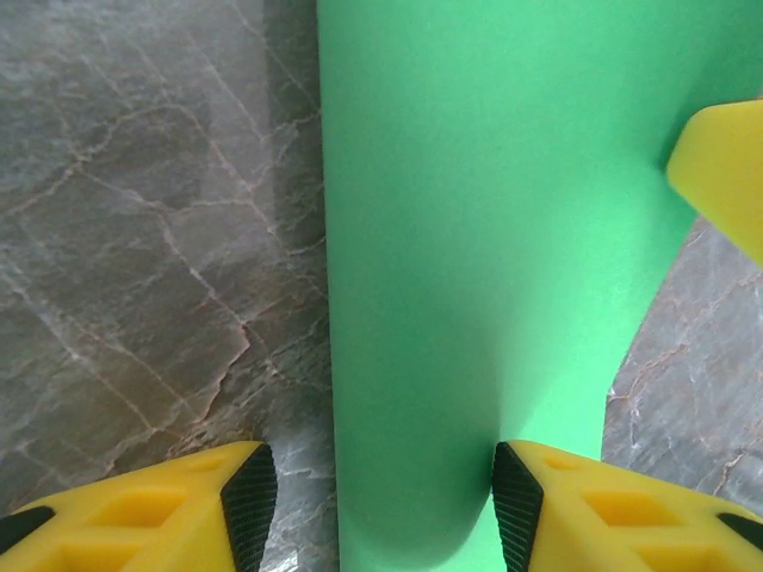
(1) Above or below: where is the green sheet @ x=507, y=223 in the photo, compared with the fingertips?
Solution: Above
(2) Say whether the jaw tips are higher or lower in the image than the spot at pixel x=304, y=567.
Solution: Higher
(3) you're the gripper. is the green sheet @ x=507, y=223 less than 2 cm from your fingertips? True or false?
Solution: False
